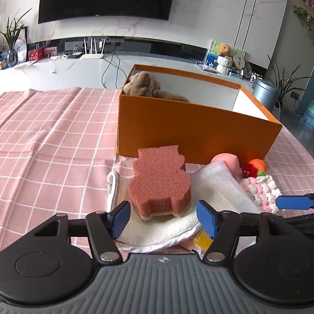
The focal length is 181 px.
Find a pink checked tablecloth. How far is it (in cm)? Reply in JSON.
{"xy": [30, 145], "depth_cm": 28.5}
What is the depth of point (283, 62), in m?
1.513
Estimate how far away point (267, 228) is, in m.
0.073
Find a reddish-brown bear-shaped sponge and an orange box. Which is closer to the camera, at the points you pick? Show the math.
Reddish-brown bear-shaped sponge: pixel (160, 179), depth ≈ 21.9 cm
Orange box: pixel (187, 128), depth ≈ 27.9 cm
Compare the depths: 21.9 < 27.9
Closer: reddish-brown bear-shaped sponge
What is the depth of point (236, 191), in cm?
23.0
